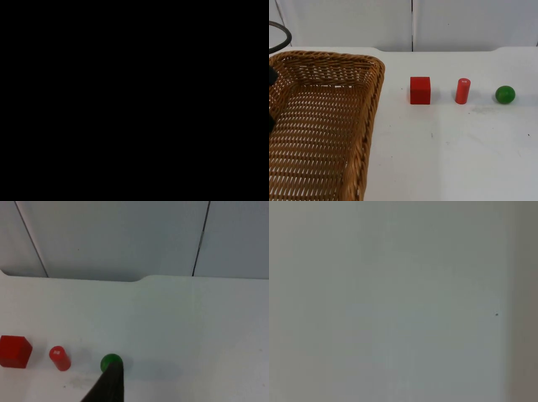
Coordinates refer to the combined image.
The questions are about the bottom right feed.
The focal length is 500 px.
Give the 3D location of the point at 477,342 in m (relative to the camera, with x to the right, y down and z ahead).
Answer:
(0.040, 0.022, 0.268)

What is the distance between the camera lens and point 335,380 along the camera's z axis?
248 millimetres

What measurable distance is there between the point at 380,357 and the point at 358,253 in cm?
5.3

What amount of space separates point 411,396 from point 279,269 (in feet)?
0.312

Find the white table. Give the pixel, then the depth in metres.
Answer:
[355,312], 0.243 metres

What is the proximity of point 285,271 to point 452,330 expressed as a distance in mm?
90

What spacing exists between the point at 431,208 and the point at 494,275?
4.9cm

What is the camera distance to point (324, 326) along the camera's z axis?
0.789ft

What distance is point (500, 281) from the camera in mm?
264

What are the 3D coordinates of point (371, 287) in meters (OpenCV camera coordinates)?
(-0.015, -0.007, 0.243)

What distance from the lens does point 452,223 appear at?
249 mm

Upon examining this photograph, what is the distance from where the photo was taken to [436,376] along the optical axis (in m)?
0.266

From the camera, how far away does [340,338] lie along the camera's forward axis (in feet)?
0.800

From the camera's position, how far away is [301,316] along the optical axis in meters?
0.236

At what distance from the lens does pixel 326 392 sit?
0.248 meters

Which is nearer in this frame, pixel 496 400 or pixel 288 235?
pixel 288 235
